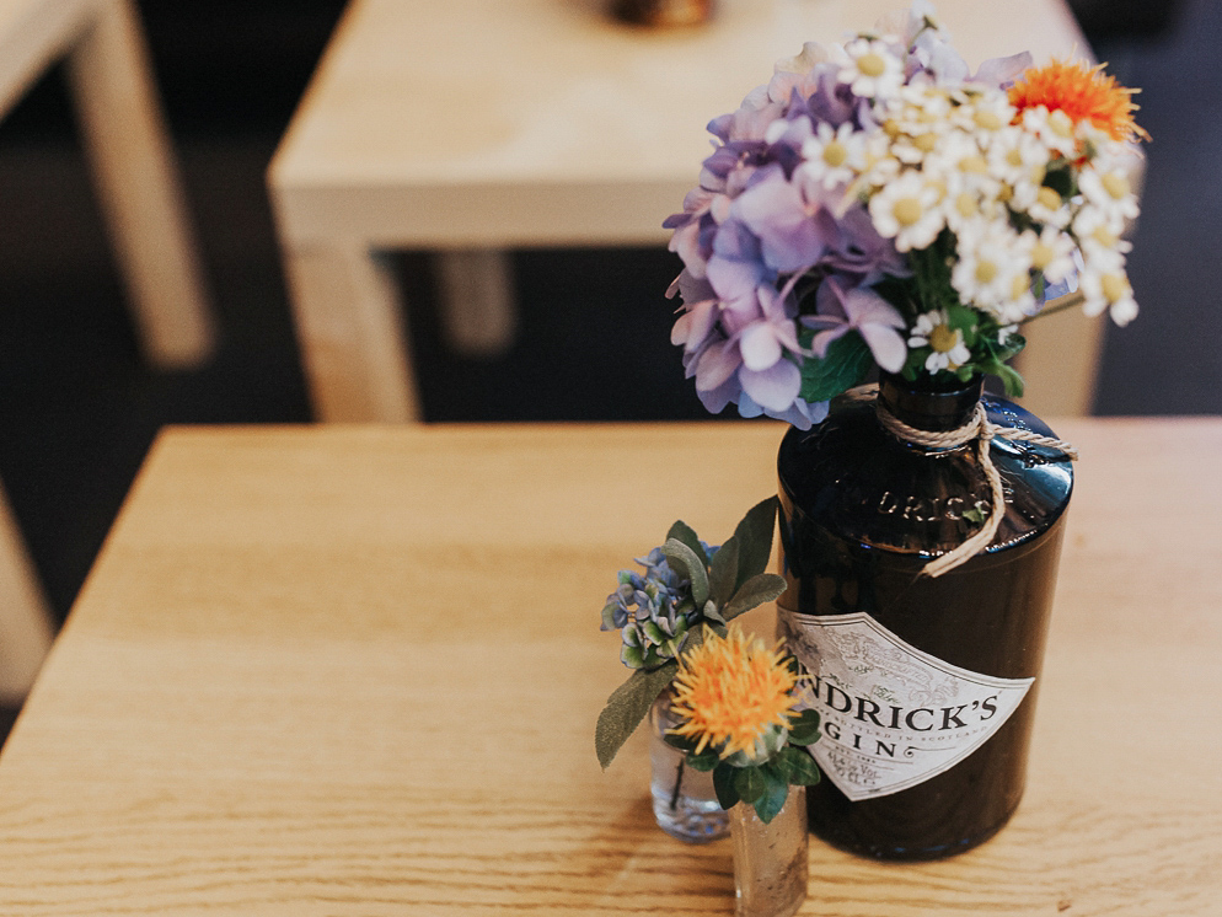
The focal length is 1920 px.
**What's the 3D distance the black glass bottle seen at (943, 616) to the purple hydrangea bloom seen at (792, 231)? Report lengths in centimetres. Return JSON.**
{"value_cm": 15.2}

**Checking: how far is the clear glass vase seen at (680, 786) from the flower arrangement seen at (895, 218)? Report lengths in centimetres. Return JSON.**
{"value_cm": 26.7}

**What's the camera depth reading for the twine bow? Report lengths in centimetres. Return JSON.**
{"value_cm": 63.4}

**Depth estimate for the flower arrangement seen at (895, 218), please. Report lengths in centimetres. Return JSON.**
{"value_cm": 54.3}

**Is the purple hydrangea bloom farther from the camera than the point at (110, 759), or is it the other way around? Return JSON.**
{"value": "point at (110, 759)"}

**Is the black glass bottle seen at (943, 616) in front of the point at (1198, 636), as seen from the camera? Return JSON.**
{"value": true}

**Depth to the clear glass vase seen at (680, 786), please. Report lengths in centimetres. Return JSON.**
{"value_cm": 71.9}

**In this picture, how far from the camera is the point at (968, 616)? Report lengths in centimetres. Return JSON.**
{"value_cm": 64.2}

